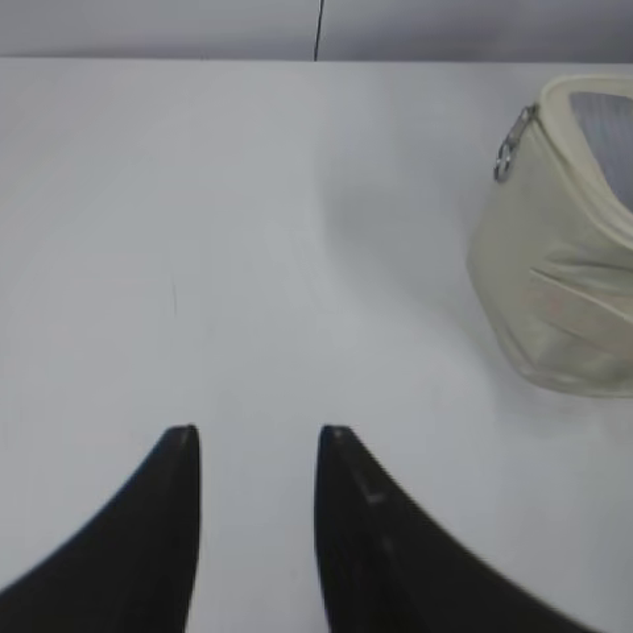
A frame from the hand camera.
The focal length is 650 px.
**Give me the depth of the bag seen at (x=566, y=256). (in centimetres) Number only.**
36.5

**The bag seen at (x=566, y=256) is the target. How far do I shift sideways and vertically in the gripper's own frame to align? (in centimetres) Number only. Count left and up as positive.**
[-17.7, -3.8]

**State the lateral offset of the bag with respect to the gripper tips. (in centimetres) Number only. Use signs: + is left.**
-17.7

